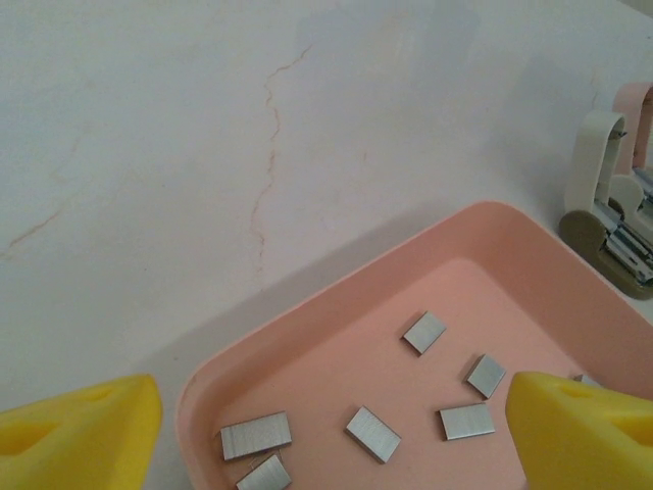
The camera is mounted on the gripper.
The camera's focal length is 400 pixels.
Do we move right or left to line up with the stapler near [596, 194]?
Right
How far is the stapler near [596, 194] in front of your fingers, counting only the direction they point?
15.7 cm
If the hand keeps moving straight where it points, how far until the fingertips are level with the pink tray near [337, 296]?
7.2 cm
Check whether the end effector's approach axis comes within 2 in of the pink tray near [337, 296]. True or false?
True
